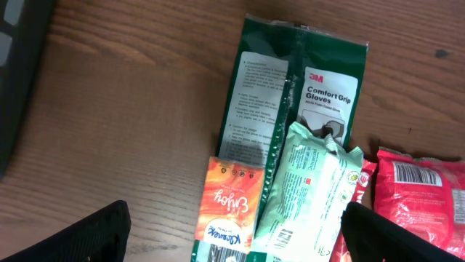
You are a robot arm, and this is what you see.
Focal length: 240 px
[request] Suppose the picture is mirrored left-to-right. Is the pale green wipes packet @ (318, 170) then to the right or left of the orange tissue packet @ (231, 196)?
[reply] left
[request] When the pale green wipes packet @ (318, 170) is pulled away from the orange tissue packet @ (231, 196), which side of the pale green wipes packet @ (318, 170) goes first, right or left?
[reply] right
